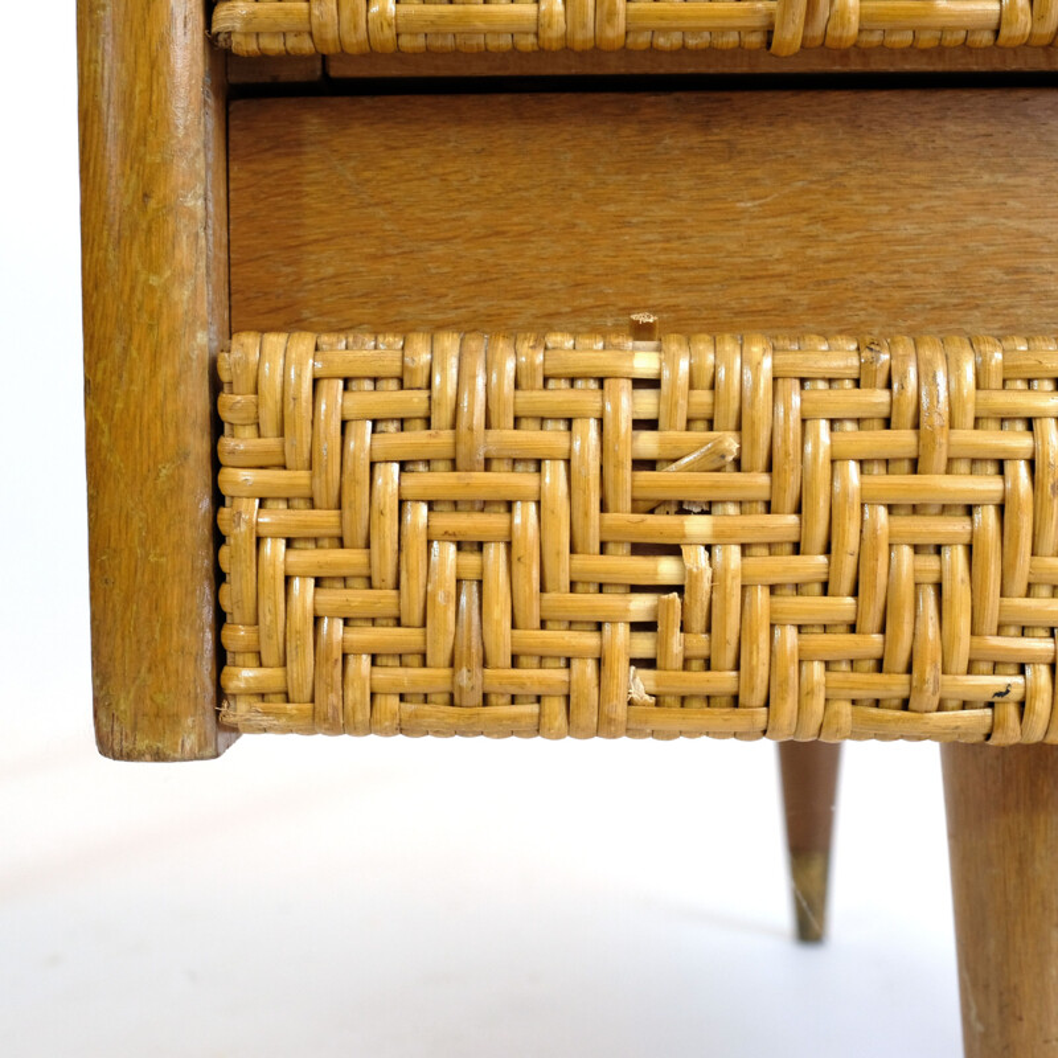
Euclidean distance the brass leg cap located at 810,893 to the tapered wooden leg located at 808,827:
3cm
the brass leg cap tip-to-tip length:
4cm
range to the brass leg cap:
83cm
